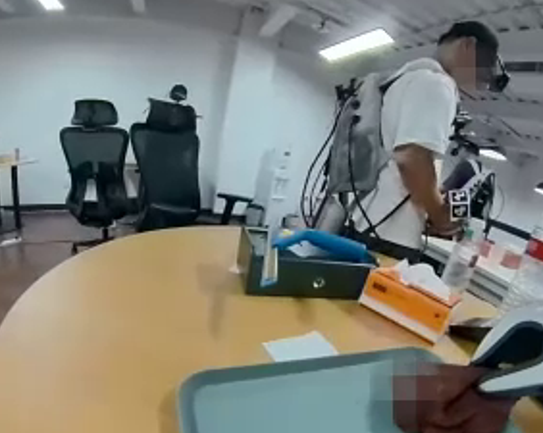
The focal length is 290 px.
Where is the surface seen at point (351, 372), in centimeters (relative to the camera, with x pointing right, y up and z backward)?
(9.3, -17.9, -29.6)

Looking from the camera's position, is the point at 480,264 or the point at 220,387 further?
the point at 480,264

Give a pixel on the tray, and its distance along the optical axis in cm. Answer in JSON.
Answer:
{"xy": [291, 416], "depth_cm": 22.1}

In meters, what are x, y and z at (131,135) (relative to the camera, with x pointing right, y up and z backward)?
(-0.742, 0.460, -1.571)

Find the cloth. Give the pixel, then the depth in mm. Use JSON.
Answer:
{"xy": [474, 410], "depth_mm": 199}

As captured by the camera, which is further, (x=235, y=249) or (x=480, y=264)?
(x=480, y=264)

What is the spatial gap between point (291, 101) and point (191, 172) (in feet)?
9.349

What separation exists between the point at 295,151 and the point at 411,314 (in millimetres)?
4038

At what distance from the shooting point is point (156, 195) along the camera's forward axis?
1.615 m

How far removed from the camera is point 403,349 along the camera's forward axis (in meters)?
0.342

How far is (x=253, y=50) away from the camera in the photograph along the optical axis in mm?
3821

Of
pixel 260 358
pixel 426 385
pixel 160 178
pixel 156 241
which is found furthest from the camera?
pixel 160 178

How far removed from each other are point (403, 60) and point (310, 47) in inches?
49.73

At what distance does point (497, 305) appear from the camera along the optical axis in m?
0.929

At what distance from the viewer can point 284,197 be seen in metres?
4.214

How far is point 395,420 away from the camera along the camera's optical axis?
21.5cm

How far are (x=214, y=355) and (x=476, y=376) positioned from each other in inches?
11.44

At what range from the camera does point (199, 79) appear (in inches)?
150.06

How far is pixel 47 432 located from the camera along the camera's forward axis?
16.4cm
